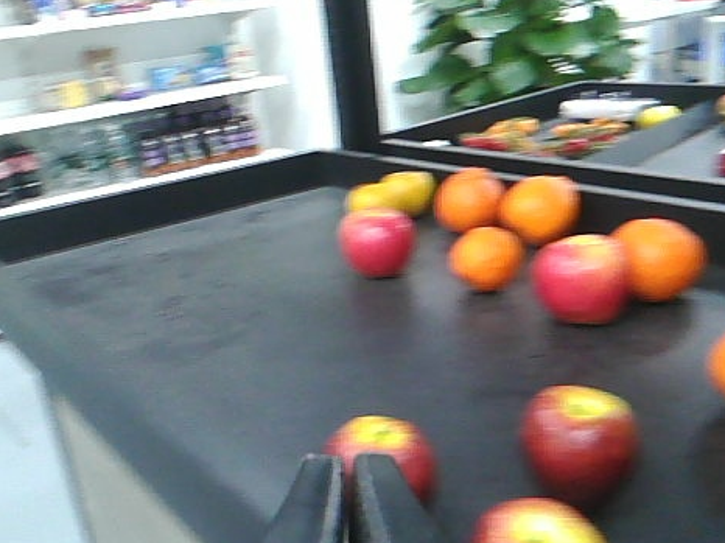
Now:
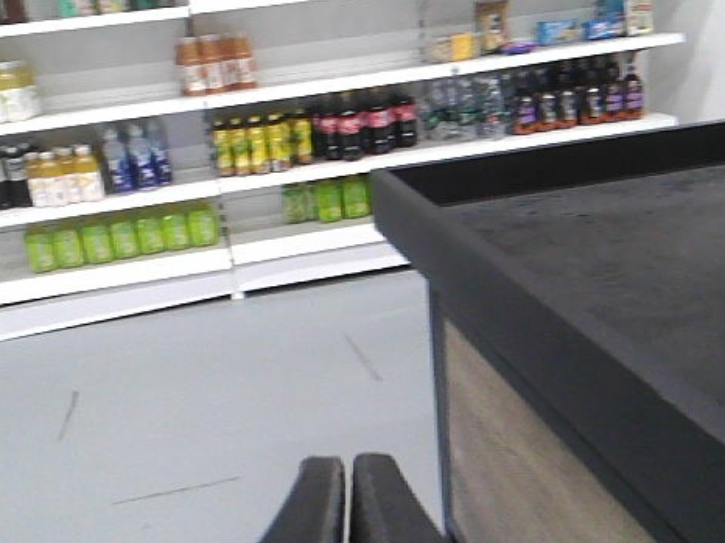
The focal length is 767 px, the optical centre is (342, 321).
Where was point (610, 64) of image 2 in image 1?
[223, 106]
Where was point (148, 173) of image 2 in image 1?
out of view
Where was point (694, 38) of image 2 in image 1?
[295, 79]
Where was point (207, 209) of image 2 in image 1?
out of view
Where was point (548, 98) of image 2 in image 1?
[170, 141]
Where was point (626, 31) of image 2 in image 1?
[233, 75]
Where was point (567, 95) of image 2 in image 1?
[188, 137]
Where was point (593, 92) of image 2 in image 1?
[211, 133]
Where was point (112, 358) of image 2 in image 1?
out of view
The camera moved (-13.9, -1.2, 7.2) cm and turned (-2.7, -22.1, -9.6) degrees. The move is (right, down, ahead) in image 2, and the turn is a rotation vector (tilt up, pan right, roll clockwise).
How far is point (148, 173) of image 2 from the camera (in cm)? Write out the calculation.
Match in image 1: out of view, so can't triangulate
Depth ≈ 274.0 cm
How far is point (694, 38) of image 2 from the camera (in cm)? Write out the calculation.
Match in image 1: (295, 79)
Lens distortion: small
Corrected for the turn = (295, 79) rotated by (2.7, 22.1, 9.6) degrees = (650, 43)
Disparity in x = 650 - 694 = -44 px
Pixels from centre = 650 - 342 = 308 px
Depth = (focal length * move right - pixels from centre * move ahead) / disparity = (767 * (-13.9) - 308 * 7.2) / (-44) = (-10661.3 - 2217.6) / (-44) = -12878.9 / (-44) = 292.7 cm
